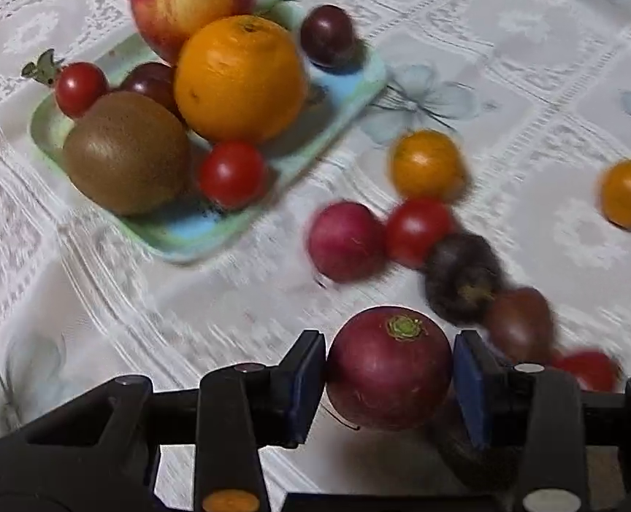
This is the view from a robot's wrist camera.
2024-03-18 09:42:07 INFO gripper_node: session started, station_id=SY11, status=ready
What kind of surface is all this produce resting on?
It's on a white tablecloth with a lacy, floral pattern.
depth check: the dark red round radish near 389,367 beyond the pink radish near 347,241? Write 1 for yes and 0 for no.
0
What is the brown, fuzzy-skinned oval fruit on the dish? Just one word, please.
Kiwi
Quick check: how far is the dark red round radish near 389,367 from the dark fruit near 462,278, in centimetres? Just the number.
9.9
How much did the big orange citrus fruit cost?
I can't tell its price from a photo.
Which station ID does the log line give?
The log line gives the station ID as SY11.
